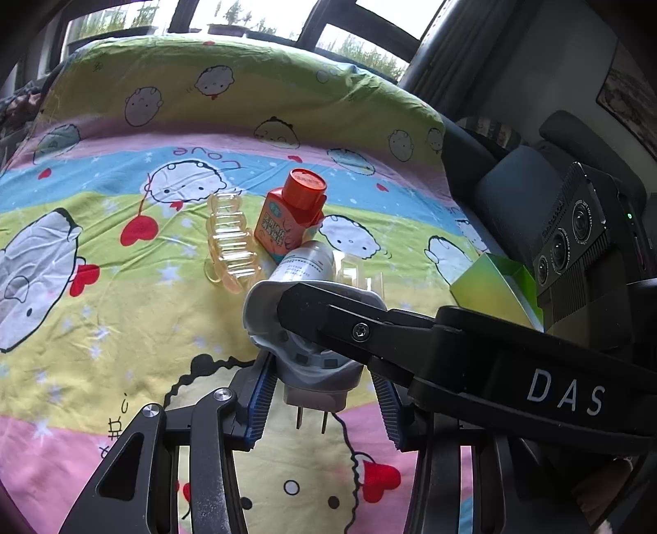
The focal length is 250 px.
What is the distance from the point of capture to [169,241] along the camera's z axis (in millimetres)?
196

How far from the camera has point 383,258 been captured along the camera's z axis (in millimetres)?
297

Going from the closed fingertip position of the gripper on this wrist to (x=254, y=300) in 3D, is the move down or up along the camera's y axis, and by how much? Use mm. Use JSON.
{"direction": "up", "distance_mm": 27}

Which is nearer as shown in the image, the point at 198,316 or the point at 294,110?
the point at 198,316

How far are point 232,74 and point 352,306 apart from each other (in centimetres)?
50.7

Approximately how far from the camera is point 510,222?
0.61 metres

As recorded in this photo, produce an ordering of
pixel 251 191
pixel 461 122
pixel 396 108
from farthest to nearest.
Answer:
pixel 461 122 > pixel 396 108 > pixel 251 191

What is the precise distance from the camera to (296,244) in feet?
0.71

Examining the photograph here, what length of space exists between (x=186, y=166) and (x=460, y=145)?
74.7 centimetres

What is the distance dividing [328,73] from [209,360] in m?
0.58

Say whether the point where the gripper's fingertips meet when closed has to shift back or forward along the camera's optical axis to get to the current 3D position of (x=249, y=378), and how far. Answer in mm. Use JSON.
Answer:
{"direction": "back", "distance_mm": 44}

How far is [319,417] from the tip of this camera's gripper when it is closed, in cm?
6.3

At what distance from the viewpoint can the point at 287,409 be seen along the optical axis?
0.15m

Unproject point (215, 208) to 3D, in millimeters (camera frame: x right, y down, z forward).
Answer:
(-91, -60, 191)

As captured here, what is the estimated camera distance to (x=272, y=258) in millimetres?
233

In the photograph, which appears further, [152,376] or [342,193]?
[342,193]

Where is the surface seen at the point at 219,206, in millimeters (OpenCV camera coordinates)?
(-89, -63, 193)

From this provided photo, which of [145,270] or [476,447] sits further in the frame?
[145,270]

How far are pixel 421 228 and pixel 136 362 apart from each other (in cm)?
41.5

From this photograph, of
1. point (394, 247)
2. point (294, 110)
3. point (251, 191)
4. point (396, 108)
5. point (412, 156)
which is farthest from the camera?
point (412, 156)

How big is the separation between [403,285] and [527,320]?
15.4 cm

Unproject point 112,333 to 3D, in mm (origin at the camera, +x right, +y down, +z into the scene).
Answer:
(-153, 38, 132)

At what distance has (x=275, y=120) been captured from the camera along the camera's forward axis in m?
0.42

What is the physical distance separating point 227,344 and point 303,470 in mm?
101

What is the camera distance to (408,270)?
0.30 meters

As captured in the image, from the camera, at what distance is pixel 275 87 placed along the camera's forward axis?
386 millimetres

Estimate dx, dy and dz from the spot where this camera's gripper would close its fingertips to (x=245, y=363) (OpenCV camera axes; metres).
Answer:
(-0.056, 0.022, 0.033)
